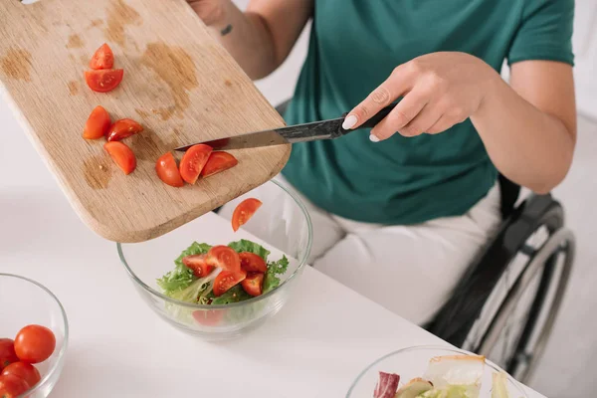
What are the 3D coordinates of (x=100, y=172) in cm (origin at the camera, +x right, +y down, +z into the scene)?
(-28, -4, 90)

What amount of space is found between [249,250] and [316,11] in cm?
67

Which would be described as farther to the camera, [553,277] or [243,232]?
[553,277]

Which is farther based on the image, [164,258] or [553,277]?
[553,277]

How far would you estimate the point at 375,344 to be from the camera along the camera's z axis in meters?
0.94

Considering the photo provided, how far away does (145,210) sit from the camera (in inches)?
34.2

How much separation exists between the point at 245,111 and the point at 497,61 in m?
0.58

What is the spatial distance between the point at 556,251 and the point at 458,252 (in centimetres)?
27

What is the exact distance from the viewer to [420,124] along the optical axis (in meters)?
0.98

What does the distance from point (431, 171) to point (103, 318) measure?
0.80m

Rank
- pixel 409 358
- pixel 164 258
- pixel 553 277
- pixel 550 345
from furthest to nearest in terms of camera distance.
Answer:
pixel 550 345
pixel 553 277
pixel 164 258
pixel 409 358

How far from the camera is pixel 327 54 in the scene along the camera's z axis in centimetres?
139

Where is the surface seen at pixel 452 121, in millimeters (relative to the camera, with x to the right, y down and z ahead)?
(244, -122, 1006)

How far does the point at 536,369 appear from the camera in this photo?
186cm

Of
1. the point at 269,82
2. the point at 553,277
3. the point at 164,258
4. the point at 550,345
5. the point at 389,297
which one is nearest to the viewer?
the point at 164,258

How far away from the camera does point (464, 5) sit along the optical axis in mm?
1267

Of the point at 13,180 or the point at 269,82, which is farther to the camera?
the point at 269,82

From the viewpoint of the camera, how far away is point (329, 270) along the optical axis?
1.33 meters

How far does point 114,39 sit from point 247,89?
253 millimetres

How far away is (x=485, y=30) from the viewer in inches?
50.1

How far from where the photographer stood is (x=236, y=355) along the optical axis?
915mm

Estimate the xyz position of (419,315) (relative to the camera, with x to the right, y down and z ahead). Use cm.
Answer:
(25, 24, 131)

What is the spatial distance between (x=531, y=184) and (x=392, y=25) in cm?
44
